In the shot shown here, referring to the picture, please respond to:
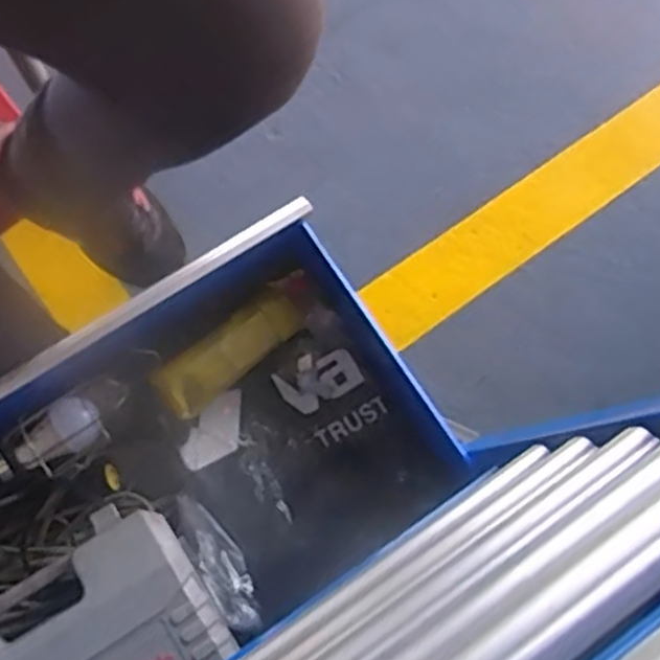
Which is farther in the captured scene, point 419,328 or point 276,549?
point 419,328

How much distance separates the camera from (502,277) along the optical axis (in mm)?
1242

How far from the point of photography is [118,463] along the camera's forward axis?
0.85 m

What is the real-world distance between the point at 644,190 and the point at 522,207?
0.21 meters

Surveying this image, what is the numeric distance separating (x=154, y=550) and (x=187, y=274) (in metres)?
0.27

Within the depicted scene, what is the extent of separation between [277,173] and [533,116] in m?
0.42

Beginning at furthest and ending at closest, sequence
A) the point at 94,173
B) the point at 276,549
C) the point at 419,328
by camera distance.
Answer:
1. the point at 419,328
2. the point at 276,549
3. the point at 94,173

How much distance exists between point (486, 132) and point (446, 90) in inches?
3.71

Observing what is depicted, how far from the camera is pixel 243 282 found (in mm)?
966

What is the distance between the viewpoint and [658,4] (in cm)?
137.5

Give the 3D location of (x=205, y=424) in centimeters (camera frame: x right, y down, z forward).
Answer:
(-13.8, 10.4, 88.3)

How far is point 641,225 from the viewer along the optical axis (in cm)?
129.1

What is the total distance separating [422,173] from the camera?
1262 millimetres

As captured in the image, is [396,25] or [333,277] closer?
[333,277]

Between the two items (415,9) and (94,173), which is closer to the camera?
(94,173)

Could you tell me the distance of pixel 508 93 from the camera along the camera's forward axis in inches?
50.69

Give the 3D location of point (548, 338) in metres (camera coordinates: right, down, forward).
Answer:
(0.329, 0.012, 1.224)

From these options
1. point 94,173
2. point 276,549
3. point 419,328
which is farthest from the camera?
point 419,328

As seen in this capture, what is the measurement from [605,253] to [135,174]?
82.5 cm

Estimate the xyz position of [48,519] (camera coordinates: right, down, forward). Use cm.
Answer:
(-30.0, 20.1, 84.4)

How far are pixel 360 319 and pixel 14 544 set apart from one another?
433mm

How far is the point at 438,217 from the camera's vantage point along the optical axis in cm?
125.3

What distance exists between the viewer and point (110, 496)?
0.84 m
